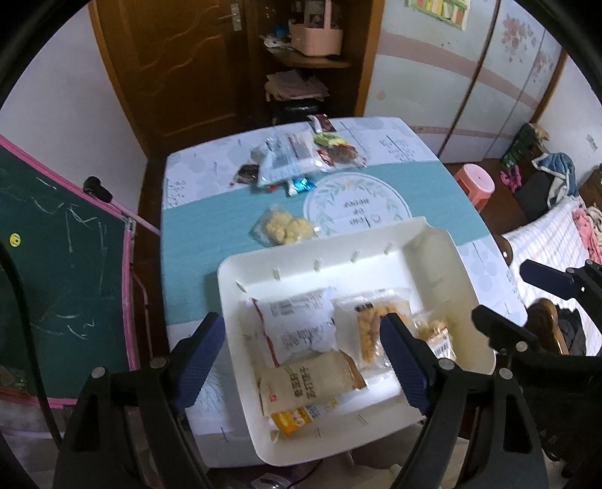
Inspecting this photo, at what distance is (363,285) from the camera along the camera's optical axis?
1.099 ft

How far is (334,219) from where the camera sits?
38.9 centimetres

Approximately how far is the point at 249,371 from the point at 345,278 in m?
0.189

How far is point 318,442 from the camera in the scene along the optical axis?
0.202 m

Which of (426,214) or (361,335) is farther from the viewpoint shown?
(426,214)

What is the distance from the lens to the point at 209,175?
1.431 feet

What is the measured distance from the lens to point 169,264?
347 mm

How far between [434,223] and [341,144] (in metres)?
0.243

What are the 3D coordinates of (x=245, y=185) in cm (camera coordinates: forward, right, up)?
(42.0, -10.2, 13.3)

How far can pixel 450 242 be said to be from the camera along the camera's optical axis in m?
0.276

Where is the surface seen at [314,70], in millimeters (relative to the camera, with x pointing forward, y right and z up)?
(1042, 88, 1091)

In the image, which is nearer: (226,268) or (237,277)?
(226,268)

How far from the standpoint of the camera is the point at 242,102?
4.108 ft

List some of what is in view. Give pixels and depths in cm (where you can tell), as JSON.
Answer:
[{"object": "white tray", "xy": [339, 248], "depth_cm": 31.0}, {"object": "white packet", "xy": [297, 324], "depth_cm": 26.6}, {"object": "green chalkboard", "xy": [57, 263]}, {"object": "teal cloth", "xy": [211, 233], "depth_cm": 37.4}, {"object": "beige cracker packet", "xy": [309, 380], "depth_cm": 25.4}]

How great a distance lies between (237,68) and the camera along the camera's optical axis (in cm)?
102.0

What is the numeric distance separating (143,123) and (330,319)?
5.324 ft

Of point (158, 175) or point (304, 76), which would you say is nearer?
point (304, 76)

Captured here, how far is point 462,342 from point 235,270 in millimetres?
339
